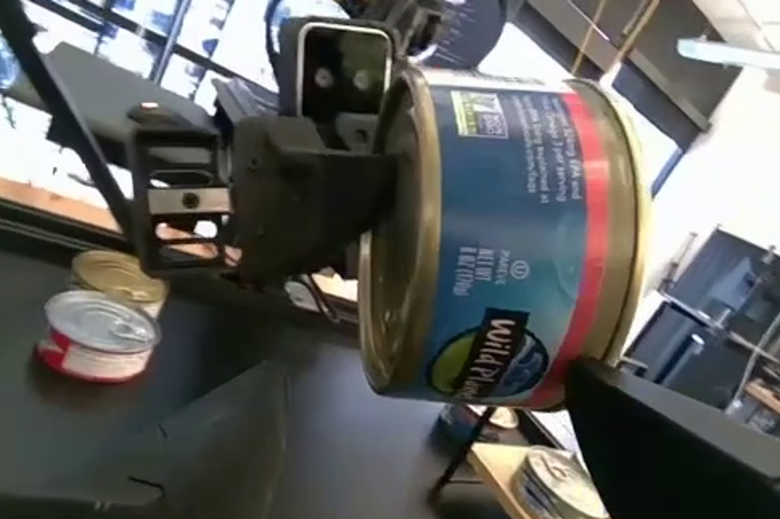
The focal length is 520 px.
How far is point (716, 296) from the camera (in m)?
3.94
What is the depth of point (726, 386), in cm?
332.4
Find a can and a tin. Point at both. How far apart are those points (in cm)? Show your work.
Can: at (502, 251), depth ≈ 9.8 cm
Tin: at (106, 270), depth ≈ 49.8 cm
Gap across the image ≈ 29.0 cm
Depth gap = 49.8 - 9.8 = 40.0 cm
Straight-line distance = sqrt(gap across the image^2 + depth gap^2) = sqrt(29.0^2 + 40.0^2) = 49.4 cm
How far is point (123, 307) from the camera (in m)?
0.45
